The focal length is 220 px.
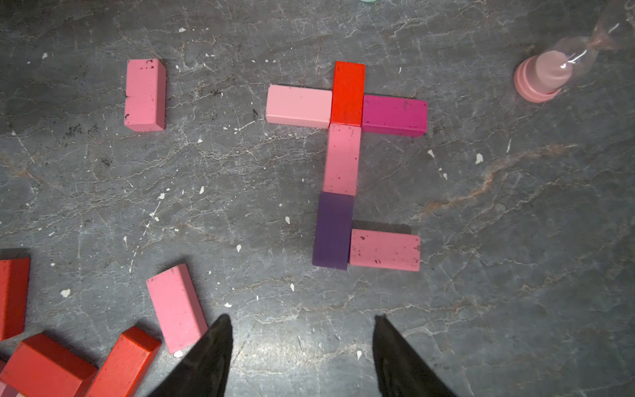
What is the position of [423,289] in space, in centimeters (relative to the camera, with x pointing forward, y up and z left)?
(20.3, -7.7, -10.8)

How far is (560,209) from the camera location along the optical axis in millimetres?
215

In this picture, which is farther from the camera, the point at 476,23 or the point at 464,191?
the point at 476,23

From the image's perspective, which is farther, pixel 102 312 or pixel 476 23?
pixel 476 23

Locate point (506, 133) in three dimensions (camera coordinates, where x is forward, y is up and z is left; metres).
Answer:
(0.223, 0.061, -0.202)

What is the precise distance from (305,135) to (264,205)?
0.243ft

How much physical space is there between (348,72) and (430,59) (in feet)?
0.311

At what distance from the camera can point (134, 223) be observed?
206 mm

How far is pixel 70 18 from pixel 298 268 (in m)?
0.333

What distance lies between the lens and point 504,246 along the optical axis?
20.9cm

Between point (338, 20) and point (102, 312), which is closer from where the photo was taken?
point (102, 312)

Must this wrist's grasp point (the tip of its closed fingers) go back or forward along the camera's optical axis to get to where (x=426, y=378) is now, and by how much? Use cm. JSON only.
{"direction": "back", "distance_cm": 3.3}

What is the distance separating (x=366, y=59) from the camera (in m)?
0.229

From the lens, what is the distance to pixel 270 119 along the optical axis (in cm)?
21.3

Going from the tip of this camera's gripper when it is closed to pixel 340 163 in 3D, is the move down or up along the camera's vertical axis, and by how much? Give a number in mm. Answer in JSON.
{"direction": "up", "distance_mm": 80}

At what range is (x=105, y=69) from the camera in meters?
0.223

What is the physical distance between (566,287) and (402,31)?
0.279m

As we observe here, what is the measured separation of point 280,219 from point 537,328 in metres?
0.251

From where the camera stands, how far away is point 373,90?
8.85 inches

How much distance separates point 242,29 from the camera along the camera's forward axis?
0.756ft

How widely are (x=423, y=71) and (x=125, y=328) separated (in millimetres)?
362

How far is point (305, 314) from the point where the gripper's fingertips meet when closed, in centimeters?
11.3

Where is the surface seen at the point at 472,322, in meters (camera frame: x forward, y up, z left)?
(0.201, -0.104, -0.151)

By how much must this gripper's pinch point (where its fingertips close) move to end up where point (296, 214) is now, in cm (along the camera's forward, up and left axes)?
(11.4, 3.7, 0.9)

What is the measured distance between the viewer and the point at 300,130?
218 mm
